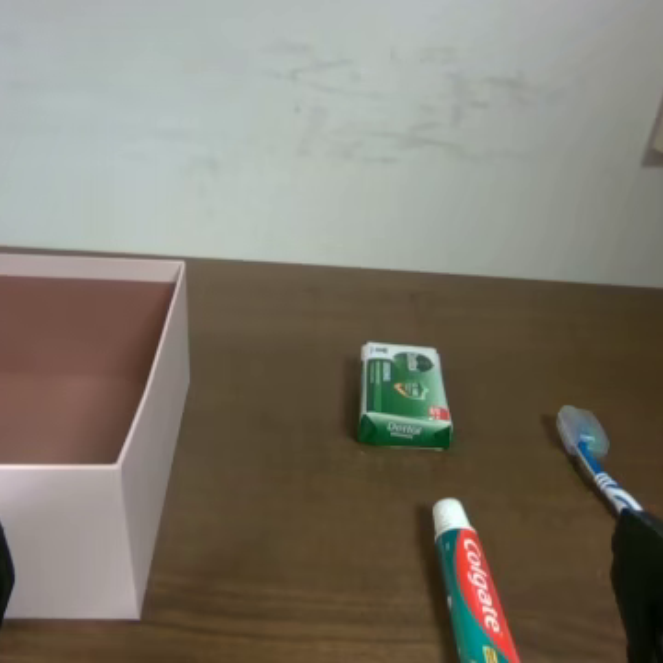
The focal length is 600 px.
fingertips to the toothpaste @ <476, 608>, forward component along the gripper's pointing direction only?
4.5 in
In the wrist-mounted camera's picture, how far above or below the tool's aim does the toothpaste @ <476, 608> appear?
Down by 5.8 in
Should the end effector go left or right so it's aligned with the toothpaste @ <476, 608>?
Right
